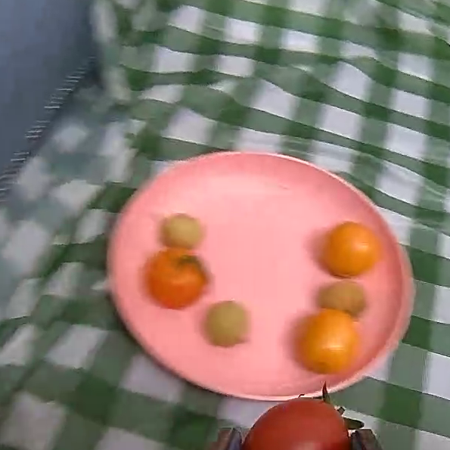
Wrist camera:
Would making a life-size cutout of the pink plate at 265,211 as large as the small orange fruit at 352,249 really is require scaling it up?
no
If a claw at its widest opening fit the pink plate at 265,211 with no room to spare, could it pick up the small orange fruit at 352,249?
yes
